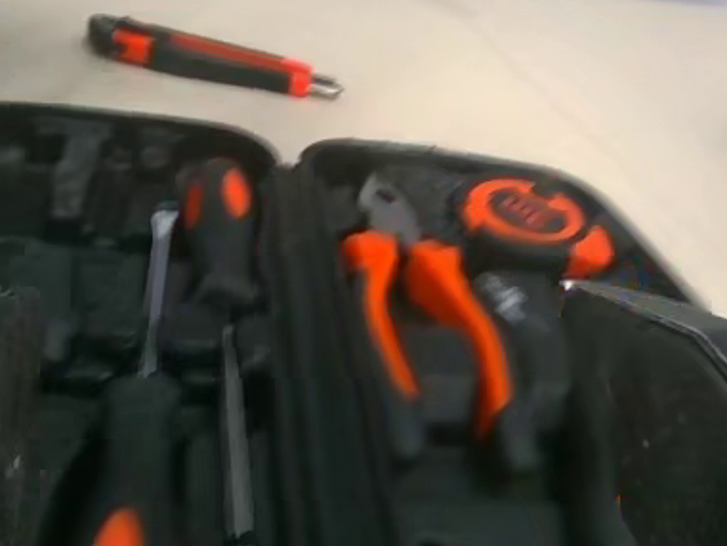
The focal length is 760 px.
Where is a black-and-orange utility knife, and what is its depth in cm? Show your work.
Pixel: (207, 54)
Opposite edges: (88, 32), (339, 91)
Span in the image = sqrt((339 - 88)^2 + (91 - 32)^2) = 258 px
True span ≈ 15.5 cm
Depth = focal length * true span / span in the image = 760 * 15.5 / 258 = 45.7 cm
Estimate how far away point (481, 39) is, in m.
0.60
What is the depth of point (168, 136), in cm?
33.1
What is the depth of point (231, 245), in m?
0.27
